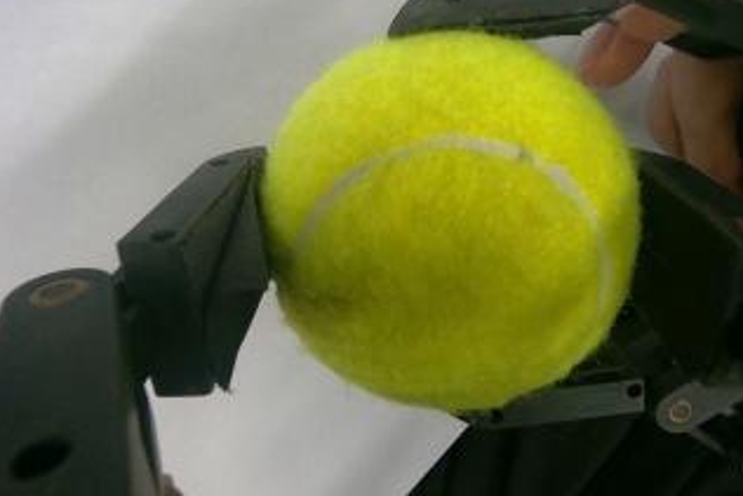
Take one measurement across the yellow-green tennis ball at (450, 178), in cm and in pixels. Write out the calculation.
Physical span ≈ 7.0 cm
Edge pixels: (450, 34), (450, 410)
Span in pixels = 410 - 34 = 376 px
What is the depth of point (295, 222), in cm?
8.9
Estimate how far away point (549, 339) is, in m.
0.093
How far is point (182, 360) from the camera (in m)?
0.077
